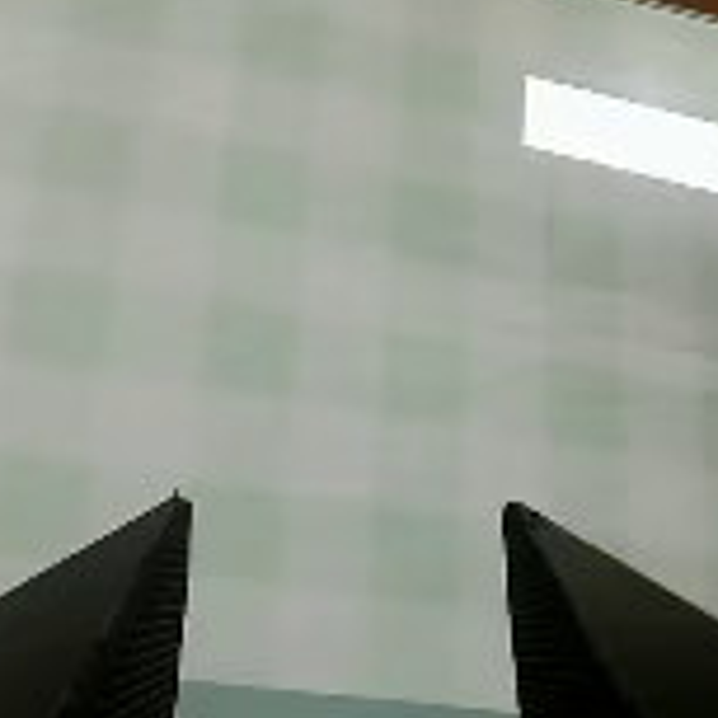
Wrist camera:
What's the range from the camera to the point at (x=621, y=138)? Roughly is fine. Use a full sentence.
Along the camera's viewing axis, the point at (x=621, y=138) is 583 millimetres out.
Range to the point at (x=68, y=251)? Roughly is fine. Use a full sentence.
The distance from the camera to the point at (x=68, y=251) comes out to 476 millimetres.
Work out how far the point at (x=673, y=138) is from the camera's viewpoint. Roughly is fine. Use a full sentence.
The point at (x=673, y=138) appears at a camera distance of 593 millimetres.
